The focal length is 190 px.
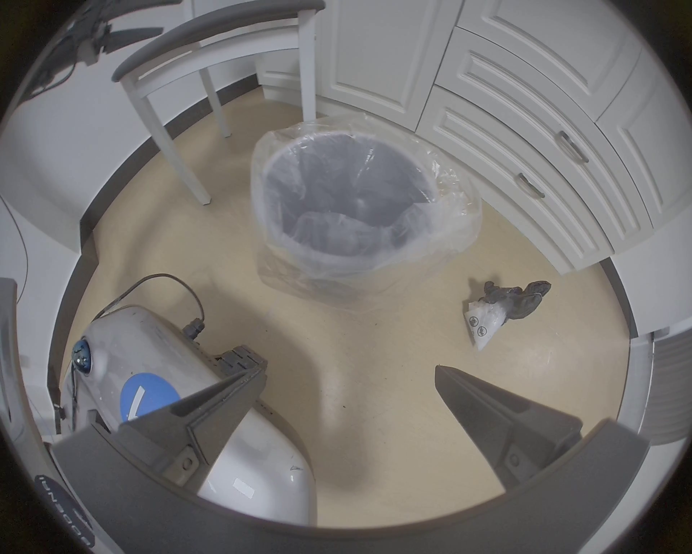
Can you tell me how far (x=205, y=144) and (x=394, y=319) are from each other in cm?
95.1

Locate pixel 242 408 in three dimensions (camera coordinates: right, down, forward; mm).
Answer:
(-44, 55, 63)

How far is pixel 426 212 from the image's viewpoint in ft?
0.634

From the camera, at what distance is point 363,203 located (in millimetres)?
286

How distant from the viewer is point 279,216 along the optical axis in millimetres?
199

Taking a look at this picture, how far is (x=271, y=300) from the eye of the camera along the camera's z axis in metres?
0.396

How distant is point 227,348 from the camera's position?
35.4 centimetres

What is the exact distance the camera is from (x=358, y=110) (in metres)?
0.548

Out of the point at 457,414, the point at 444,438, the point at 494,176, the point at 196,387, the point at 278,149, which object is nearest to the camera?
the point at 457,414

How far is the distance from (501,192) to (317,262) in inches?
26.61

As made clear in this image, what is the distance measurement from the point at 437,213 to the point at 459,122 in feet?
1.591

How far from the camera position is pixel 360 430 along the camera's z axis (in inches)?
12.78

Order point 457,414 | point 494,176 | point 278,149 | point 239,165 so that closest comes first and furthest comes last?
point 457,414
point 278,149
point 494,176
point 239,165

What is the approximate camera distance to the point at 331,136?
24.2cm

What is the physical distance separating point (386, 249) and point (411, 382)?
1.079 ft

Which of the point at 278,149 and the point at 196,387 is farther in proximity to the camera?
the point at 278,149

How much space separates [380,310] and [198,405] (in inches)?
15.27

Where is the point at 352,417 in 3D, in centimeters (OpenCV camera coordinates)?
(1.5, 29.0, 33.3)

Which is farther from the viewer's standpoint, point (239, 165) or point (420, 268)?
point (239, 165)

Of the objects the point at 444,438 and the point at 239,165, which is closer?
the point at 444,438

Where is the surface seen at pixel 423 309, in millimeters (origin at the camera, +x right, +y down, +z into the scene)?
(182, 74, 416)

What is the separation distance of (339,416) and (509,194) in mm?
786

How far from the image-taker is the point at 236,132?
22.82 inches
